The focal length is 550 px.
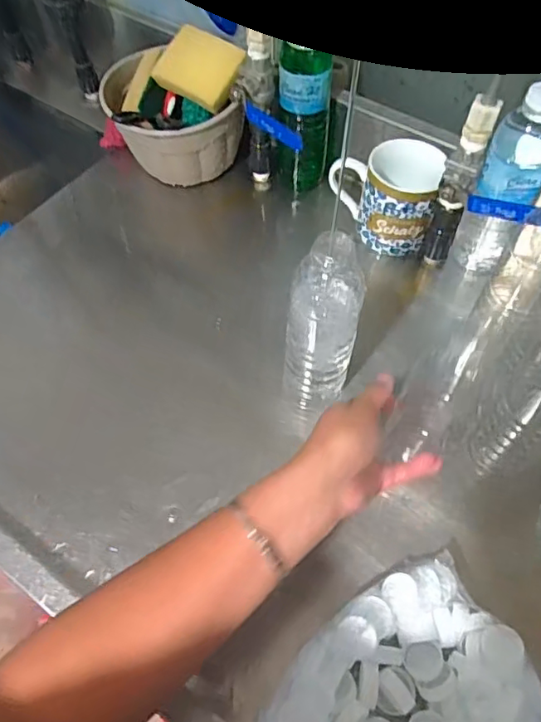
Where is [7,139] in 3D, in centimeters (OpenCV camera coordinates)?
(-50.4, -42.3, 106.1)

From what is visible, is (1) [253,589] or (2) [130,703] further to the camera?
(1) [253,589]

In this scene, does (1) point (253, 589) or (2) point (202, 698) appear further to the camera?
(2) point (202, 698)

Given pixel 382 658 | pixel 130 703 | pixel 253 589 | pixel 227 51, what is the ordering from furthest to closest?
pixel 227 51 → pixel 382 658 → pixel 253 589 → pixel 130 703

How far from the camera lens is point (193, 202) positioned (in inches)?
29.64

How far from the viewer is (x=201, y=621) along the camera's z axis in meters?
0.316

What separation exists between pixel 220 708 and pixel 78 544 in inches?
7.21

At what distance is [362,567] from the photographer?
1.631ft

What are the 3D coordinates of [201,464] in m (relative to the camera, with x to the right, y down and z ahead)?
(-0.071, 0.105, 0.565)

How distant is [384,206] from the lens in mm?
611

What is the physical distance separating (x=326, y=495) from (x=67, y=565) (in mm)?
264

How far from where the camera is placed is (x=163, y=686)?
0.999ft

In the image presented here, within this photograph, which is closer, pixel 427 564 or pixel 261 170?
pixel 427 564

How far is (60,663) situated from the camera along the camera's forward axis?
0.288 m

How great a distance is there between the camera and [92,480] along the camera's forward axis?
0.548 metres

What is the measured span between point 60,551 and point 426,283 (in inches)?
19.53

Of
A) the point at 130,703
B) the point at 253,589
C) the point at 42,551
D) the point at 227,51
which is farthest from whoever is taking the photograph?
the point at 227,51

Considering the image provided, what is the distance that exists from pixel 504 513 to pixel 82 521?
15.10 inches

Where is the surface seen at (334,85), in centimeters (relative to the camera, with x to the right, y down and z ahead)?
(7.8, -33.3, 66.9)

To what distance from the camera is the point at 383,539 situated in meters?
0.502

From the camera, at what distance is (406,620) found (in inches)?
17.50

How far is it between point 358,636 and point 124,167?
2.097 ft

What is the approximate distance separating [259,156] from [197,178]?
0.086 metres
